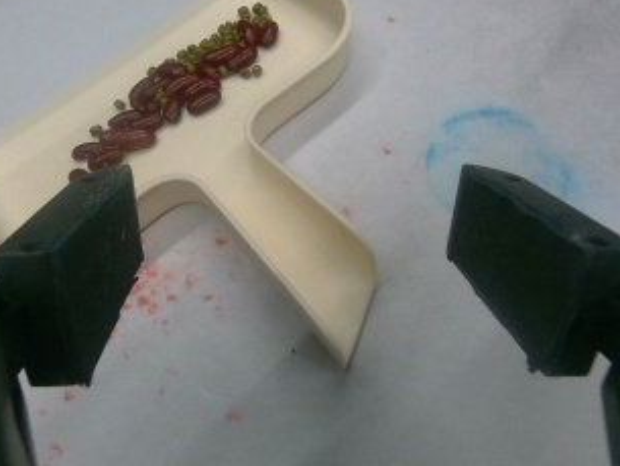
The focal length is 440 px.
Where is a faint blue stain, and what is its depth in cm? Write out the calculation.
Location: (488, 137)
Edge pixels: (428, 163), (553, 150)
Span in the image = sqrt((553 - 428)^2 + (163 - 150)^2) = 126 px
Physical span ≈ 4.2 cm
Distance = focal length * physical span / span in the image = 440 * 4.2 / 126 = 14.7 cm
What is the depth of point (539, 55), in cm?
17.0
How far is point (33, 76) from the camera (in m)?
0.232
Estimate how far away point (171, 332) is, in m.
0.147
